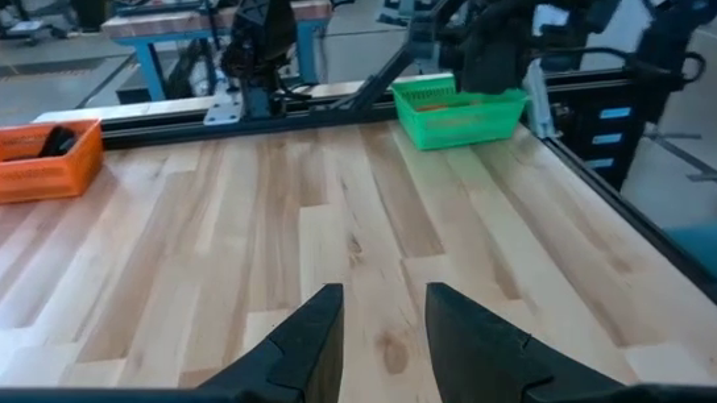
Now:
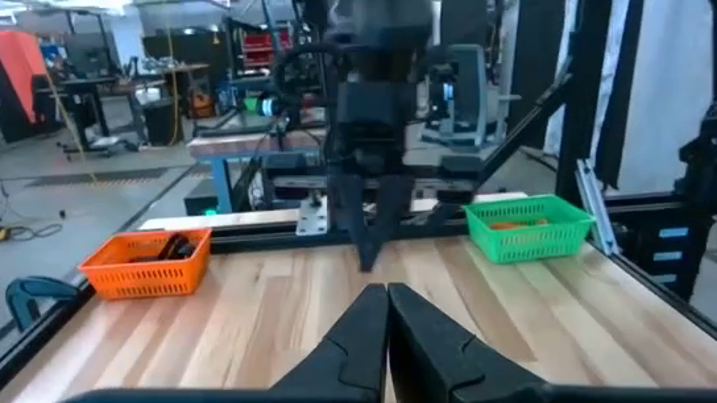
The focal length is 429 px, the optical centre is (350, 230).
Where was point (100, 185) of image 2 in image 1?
[26, 78]
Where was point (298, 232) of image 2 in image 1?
[206, 121]
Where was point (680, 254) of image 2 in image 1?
[620, 137]
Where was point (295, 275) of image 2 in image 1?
[200, 170]
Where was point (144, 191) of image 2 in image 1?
[79, 85]
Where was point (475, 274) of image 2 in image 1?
[397, 163]
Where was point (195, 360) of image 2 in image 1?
[72, 269]
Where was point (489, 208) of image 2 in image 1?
[420, 89]
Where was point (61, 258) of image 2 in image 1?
out of view
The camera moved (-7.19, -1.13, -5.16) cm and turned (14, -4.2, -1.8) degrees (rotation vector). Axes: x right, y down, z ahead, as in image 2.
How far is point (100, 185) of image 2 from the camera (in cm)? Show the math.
Same point in image 1: (26, 78)
Lens distortion: small
Corrected for the turn = (26, 78) rotated by (-14, 4.2, 1.8) degrees = (91, 185)
Disparity in x = 91 − 100 = -9 px, too small to triangulate
Estimated depth ≈ 434.9 cm
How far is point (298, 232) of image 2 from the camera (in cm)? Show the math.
Same point in image 1: (206, 121)
Lens distortion: small
Corrected for the turn = (206, 121) rotated by (-14, 4.2, 1.8) degrees = (246, 226)
Disparity in x = 246 − 298 = -52 px
Pixels from centre = 246 − 350 = -104 px
Depth = (focal length × move right − pixels from centre × move ahead) / disparity = (429 × (-7.19) − (-104) × (-5.16)) / (-52) = (-3084.51 − 536.64) / (-52) = -3621.15 / (-52) = 69.6 cm
